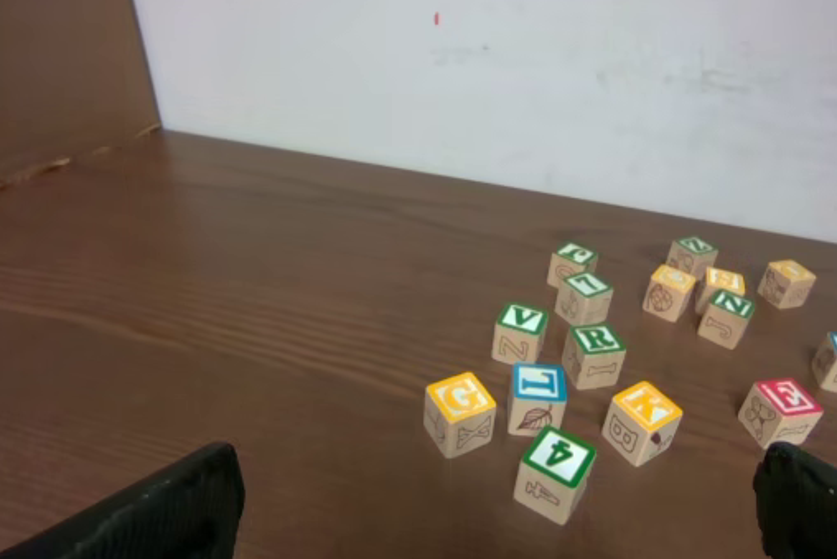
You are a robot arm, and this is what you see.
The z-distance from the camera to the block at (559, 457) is 27 centimetres.
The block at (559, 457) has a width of 3 centimetres.
